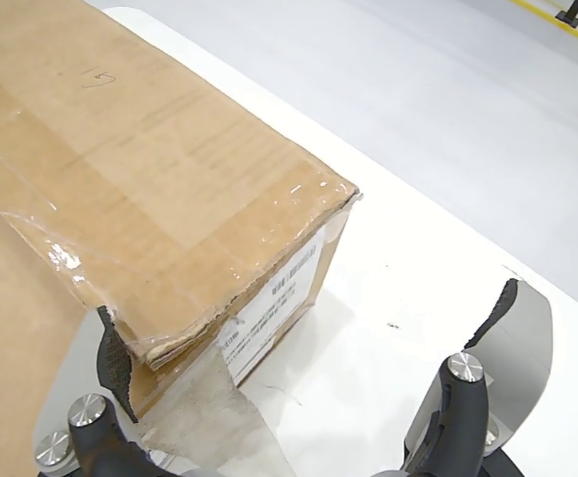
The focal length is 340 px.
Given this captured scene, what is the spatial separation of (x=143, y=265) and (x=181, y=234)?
0.019 metres

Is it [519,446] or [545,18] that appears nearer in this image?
[519,446]

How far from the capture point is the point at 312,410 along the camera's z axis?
25.6cm

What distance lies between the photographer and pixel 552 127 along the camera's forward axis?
1482 millimetres

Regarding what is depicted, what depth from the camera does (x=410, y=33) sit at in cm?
176.0

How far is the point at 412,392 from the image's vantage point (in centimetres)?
26.4

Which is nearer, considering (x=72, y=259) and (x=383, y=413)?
(x=72, y=259)

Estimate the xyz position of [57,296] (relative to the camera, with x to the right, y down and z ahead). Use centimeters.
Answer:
(-9.2, 2.4, 13.9)

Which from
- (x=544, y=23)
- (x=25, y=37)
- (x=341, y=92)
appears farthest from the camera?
(x=544, y=23)

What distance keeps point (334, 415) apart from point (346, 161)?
260 mm

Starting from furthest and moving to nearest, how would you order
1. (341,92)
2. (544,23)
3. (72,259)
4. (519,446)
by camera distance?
(544,23), (341,92), (519,446), (72,259)

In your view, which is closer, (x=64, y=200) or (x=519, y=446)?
(x=64, y=200)

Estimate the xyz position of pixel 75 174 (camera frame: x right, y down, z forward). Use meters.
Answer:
(-0.095, -0.027, 0.160)

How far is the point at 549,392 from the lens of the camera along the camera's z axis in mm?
265

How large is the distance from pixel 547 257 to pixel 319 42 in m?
1.367

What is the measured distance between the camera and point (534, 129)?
146.8 centimetres

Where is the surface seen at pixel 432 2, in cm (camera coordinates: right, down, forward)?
(79.9, -133.5, 194.1)

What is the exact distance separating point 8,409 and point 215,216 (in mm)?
101

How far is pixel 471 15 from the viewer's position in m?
1.908

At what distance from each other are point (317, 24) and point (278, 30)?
20.5 centimetres

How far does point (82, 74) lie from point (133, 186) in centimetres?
8.1

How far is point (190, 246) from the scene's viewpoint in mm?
144

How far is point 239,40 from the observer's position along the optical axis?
5.379ft
